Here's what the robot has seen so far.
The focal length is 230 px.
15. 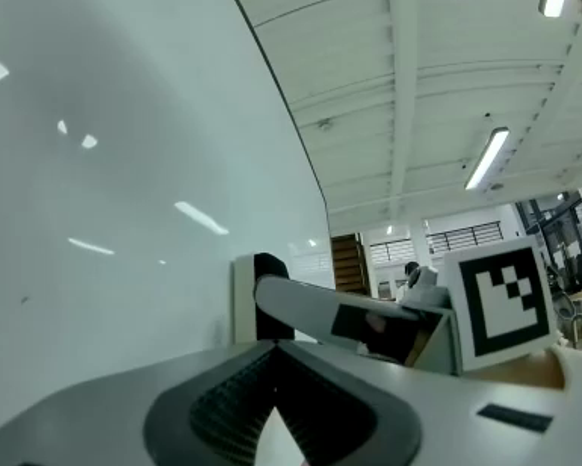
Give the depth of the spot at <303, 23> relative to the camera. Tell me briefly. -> Maybe 101 cm.
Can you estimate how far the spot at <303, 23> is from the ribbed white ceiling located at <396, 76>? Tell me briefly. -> Roughly 74 cm in a straight line.
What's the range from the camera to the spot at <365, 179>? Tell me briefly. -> Approximately 251 cm.
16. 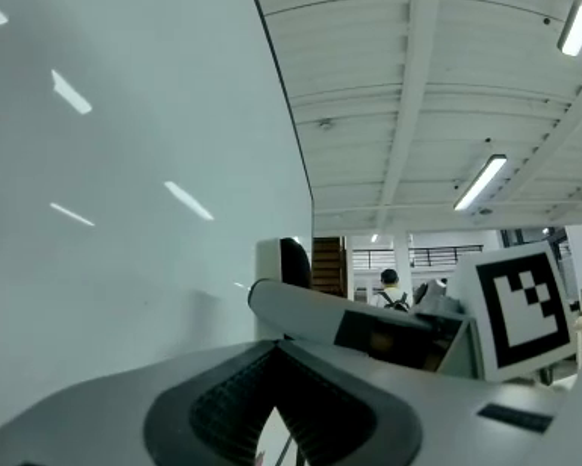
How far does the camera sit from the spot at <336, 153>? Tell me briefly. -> Somewhere near 206 cm.
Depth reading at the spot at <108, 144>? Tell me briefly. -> That's 10 cm.
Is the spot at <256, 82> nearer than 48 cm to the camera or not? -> Yep.
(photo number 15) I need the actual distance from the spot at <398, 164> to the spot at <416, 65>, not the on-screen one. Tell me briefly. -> The distance is about 111 cm.
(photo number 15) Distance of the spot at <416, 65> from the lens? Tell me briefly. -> I'd say 125 cm.
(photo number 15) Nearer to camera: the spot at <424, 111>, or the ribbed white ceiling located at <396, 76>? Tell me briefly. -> The ribbed white ceiling located at <396, 76> is nearer the lens.
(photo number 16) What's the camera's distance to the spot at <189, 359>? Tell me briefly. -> Depth: 8 cm.
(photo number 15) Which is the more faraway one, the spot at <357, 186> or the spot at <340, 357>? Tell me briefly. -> That's the spot at <357, 186>.
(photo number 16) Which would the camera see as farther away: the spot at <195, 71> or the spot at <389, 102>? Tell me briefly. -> Probably the spot at <389, 102>.
